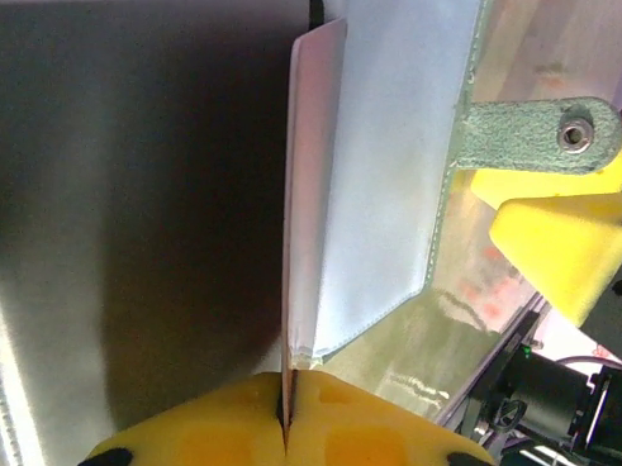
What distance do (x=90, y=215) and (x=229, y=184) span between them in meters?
0.027

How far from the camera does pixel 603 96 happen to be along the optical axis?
488 mm

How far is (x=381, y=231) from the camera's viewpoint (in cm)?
14.2

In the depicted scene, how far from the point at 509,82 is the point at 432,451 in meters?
0.190

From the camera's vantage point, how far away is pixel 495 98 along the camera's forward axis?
0.206 m

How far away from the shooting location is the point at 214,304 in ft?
0.317

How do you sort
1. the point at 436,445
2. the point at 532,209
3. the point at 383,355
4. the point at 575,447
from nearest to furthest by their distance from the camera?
1. the point at 436,445
2. the point at 532,209
3. the point at 383,355
4. the point at 575,447

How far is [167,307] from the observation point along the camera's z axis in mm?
86

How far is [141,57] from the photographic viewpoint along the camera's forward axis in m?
0.066

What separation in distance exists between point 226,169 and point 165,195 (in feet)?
0.044

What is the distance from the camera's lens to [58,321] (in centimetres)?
6.9

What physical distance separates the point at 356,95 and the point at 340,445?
7.1 cm

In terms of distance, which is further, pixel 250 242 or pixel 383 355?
pixel 383 355

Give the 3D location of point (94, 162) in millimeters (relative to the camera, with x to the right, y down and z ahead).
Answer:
(-29, -10, 66)

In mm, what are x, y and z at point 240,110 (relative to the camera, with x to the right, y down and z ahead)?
(-12, -21, 85)

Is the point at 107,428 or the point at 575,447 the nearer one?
the point at 107,428

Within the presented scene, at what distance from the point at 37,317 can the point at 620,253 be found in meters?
0.146

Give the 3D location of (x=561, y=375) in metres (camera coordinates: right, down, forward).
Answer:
(0.215, 0.122, 0.443)

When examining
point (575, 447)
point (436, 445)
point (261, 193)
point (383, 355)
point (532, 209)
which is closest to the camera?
point (436, 445)

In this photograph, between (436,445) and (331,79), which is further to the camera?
(331,79)

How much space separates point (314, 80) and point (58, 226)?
0.174ft

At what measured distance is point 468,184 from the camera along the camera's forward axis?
21.1 cm

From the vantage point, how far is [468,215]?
22.7 centimetres
